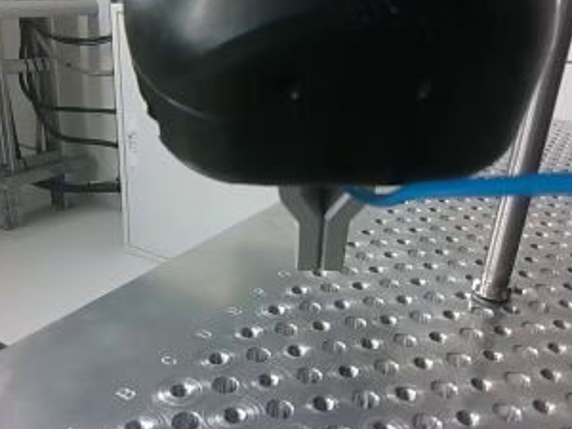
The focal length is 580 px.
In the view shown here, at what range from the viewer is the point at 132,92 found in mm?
1566

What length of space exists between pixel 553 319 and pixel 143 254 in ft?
5.24

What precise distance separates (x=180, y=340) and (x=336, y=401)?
61mm

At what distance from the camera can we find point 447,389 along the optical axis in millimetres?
195

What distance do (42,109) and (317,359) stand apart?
1.91 m

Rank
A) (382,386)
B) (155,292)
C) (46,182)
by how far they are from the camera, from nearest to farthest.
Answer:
(382,386) → (155,292) → (46,182)

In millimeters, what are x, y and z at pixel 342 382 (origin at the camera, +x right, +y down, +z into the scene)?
(19, 56, 191)

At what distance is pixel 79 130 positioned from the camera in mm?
1978

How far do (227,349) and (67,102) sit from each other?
76.08 inches

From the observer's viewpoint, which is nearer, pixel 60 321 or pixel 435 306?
pixel 60 321

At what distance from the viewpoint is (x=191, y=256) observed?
26.9cm

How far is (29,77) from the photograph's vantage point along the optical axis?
1825mm

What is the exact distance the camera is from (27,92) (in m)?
1.82

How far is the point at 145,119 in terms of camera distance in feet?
5.15

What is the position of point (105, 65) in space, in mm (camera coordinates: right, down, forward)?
(-574, -474, 1856)

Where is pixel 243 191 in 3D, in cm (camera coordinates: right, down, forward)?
(-11.0, -5.9, 148.7)

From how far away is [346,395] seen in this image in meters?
0.18

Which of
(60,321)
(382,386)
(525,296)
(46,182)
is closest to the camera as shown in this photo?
(382,386)

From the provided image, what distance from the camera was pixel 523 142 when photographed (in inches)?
9.07

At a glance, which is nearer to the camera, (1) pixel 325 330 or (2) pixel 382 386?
(2) pixel 382 386

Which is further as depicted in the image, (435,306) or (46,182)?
(46,182)

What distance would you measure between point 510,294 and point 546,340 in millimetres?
32
